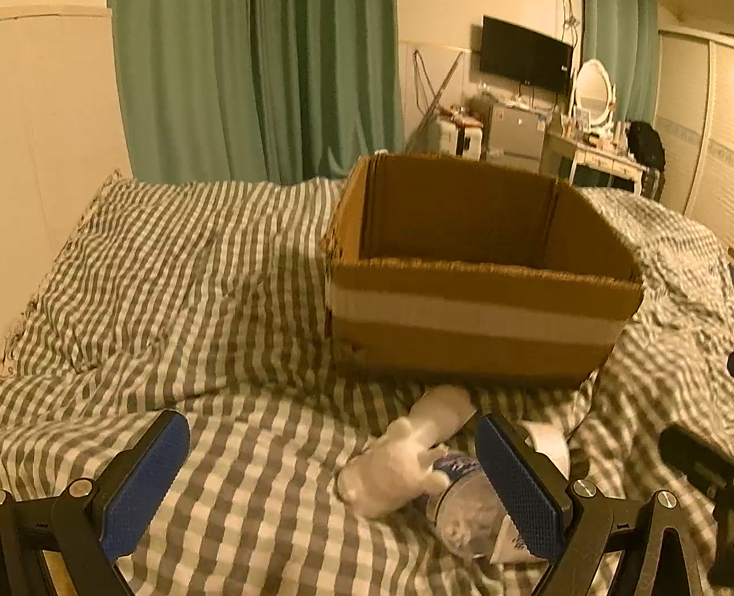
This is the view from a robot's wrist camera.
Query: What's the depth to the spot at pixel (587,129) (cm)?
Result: 190.4
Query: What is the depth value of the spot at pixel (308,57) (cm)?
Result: 181.8
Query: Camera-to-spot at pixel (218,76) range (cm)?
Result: 125.5
